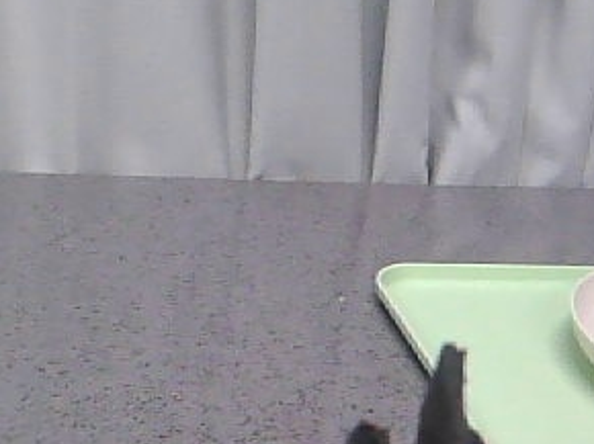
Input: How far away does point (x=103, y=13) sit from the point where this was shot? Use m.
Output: 0.764 m.
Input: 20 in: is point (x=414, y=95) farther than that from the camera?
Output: Yes.
